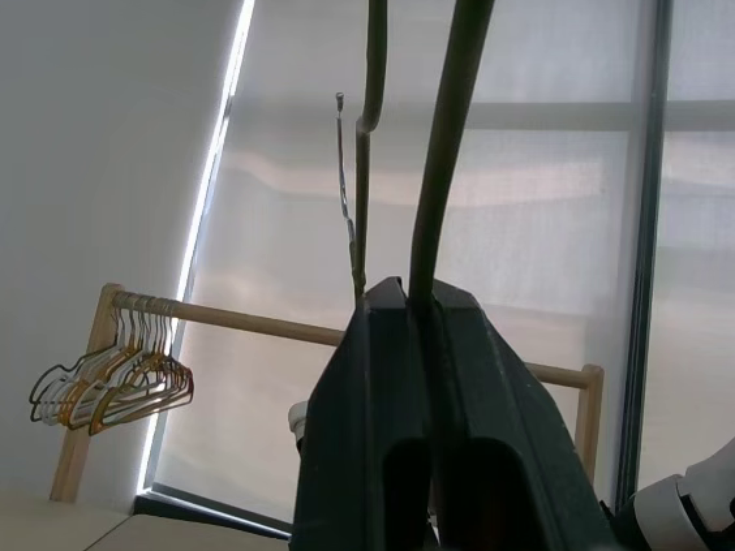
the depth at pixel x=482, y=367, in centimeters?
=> 7
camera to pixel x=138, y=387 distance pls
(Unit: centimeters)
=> 81
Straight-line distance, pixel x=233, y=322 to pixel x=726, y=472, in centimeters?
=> 68
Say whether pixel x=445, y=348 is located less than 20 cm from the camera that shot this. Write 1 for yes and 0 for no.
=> 1
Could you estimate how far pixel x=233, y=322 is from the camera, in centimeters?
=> 84
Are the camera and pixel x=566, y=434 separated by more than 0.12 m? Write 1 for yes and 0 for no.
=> 0
